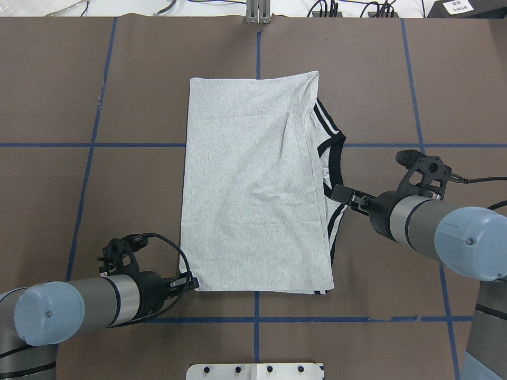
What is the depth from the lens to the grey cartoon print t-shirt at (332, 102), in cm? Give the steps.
Opposite edges: (317, 70), (346, 135)
Real size ~ 18.1 cm
Size in pixels = sqrt((346 - 317)**2 + (135 - 70)**2) = 71 px
Focal length ~ 370 px
Distance = focal length * real size / size in pixels = 370 * 18.1 / 71 = 94.3 cm
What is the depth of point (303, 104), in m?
0.901
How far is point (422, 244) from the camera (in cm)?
45.8
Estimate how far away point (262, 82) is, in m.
0.946
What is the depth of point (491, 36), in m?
1.027
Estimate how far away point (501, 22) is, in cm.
103.9
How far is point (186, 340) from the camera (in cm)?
74.0
